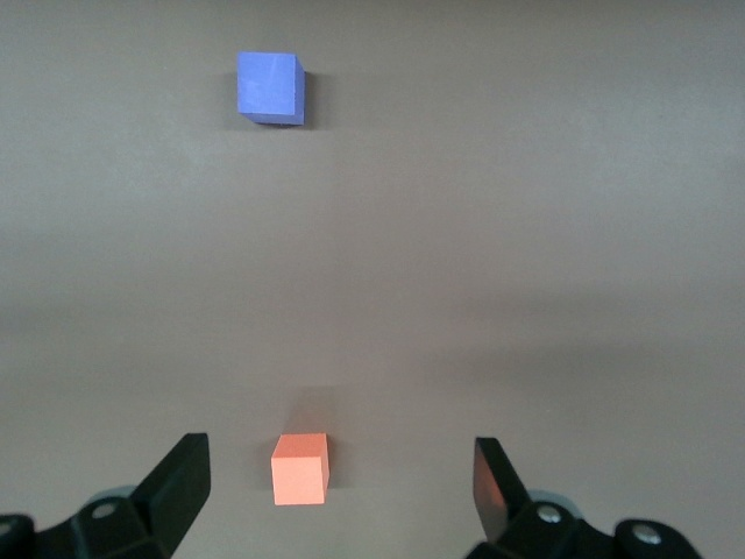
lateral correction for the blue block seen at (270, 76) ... Left.
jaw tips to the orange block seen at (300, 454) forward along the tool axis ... 36 cm.
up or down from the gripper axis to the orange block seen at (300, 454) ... Down.
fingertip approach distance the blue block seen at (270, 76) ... 33 cm.
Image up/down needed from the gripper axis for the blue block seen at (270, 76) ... Up.
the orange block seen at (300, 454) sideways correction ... Left by 8 cm.
